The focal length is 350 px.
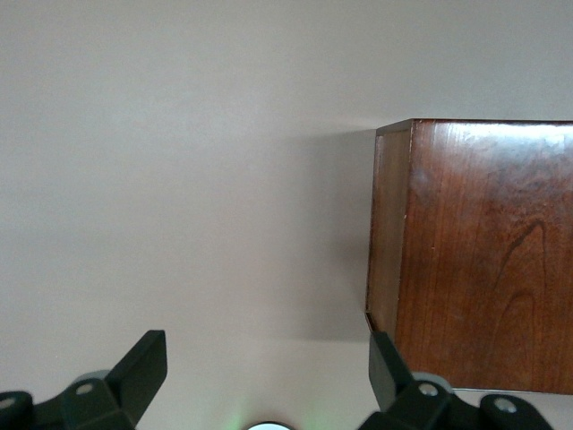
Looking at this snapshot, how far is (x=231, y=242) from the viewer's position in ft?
2.129

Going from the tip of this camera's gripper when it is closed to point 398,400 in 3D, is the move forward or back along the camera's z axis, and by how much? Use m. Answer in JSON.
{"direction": "back", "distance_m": 0.065}

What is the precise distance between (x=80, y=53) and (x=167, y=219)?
324 millimetres

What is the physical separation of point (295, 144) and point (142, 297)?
0.419m

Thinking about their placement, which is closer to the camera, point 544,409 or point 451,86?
point 451,86

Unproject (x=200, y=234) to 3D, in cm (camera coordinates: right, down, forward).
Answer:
(-16.7, 2.9, 64.9)

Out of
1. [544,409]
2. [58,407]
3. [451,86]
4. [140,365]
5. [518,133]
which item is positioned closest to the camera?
[58,407]

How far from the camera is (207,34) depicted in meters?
0.581

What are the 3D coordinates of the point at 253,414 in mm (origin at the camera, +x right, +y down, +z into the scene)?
(-74, 407, 718)

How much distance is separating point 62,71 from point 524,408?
755 millimetres

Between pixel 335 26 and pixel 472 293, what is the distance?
0.459 m

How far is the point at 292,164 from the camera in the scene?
0.616 m

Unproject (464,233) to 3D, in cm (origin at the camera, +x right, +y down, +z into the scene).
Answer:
(21.0, 1.7, 41.4)

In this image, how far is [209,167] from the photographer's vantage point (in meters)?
0.624

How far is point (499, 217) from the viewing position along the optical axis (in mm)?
408

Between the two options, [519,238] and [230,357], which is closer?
[519,238]

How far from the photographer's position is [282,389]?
2.305ft

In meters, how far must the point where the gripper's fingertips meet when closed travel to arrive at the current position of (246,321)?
0.537

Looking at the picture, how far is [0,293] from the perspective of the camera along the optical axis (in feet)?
2.263

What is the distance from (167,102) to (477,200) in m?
0.512

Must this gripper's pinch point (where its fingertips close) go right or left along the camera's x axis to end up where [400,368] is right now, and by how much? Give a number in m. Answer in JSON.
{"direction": "right", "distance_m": 0.048}

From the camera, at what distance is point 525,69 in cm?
56.7

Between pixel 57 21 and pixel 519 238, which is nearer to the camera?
pixel 519 238

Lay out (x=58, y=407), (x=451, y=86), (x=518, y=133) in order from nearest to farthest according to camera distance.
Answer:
1. (x=58, y=407)
2. (x=518, y=133)
3. (x=451, y=86)

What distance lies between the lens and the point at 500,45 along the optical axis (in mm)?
562

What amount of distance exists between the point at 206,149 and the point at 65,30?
0.310m

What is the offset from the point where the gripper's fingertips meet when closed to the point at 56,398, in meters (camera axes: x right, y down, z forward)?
(-0.068, -0.002, -0.049)
